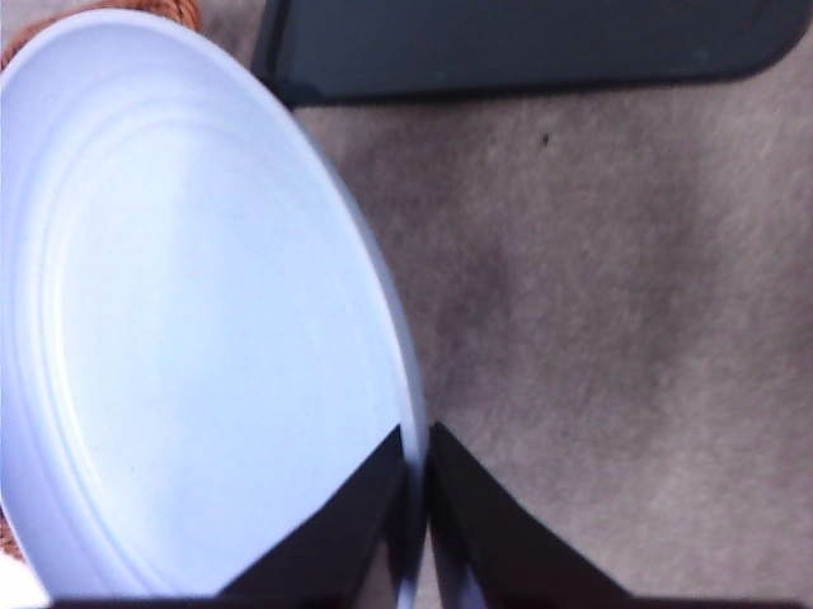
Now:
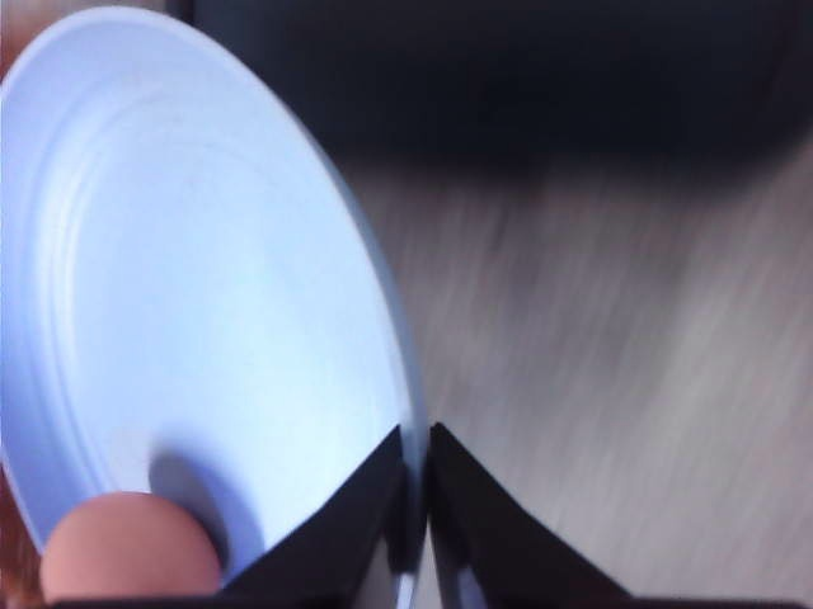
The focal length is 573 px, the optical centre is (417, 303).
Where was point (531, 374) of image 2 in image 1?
[569, 240]
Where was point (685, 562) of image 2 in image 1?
[716, 389]
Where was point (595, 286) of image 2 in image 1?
[631, 154]
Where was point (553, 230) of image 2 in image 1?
[595, 115]
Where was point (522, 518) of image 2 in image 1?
on the gripper
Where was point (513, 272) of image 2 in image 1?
[558, 154]
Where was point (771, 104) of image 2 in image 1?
out of view
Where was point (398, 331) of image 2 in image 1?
moved
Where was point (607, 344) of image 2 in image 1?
[641, 201]
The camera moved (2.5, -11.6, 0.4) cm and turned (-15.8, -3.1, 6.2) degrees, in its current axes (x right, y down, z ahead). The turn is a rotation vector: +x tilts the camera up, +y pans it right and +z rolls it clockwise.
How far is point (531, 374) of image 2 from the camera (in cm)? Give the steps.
Same point in image 1: (569, 240)
Lens distortion: small
Without the rotation = (569, 240) rotated by (15.8, 3.1, -6.2) degrees = (599, 48)
Disparity in y = 48 - 374 = -326 px
Pixels from centre = 48 - 303 = -255 px
Depth = (focal length × move down - pixels from centre × move ahead) / disparity = (573 × (-11.6) - (-255) × 0.4) / (-326) = (-6646.8 - (-102)) / (-326) = -6544.8 / (-326) = 20.1 cm
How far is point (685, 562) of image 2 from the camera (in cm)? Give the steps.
Same point in image 1: (716, 389)
Lens distortion: small
Without the rotation = (716, 389) rotated by (15.8, 3.1, -6.2) degrees = (757, 195)
Disparity in y = 195 - 562 = -367 px
Pixels from centre = 195 - 303 = -108 px
Depth = (focal length × move down - pixels from centre × move ahead) / disparity = (573 × (-11.6) - (-108) × 0.4) / (-367) = (-6646.8 - (-43.2)) / (-367) = -6603.6 / (-367) = 18.0 cm
